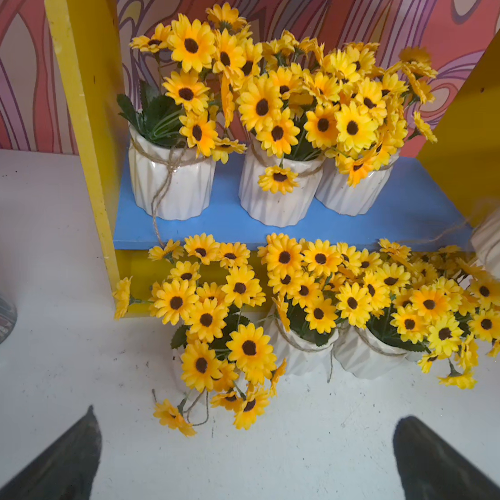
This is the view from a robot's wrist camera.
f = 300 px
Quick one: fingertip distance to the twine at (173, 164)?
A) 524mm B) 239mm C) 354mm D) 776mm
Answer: B
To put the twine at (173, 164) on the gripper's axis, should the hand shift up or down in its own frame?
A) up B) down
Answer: A
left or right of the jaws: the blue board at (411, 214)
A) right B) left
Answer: A
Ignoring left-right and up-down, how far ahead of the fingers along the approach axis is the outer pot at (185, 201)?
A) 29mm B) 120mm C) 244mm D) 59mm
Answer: C
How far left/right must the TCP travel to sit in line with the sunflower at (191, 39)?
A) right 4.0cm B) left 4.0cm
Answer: B
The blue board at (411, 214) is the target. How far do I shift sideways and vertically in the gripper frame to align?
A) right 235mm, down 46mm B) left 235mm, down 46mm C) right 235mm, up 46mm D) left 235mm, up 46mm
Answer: A
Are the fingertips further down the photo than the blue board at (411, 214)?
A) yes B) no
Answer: A
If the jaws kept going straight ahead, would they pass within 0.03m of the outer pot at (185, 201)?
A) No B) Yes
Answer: A
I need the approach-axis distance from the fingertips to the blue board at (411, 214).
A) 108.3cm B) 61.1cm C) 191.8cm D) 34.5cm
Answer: D
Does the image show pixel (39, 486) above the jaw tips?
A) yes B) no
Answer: B
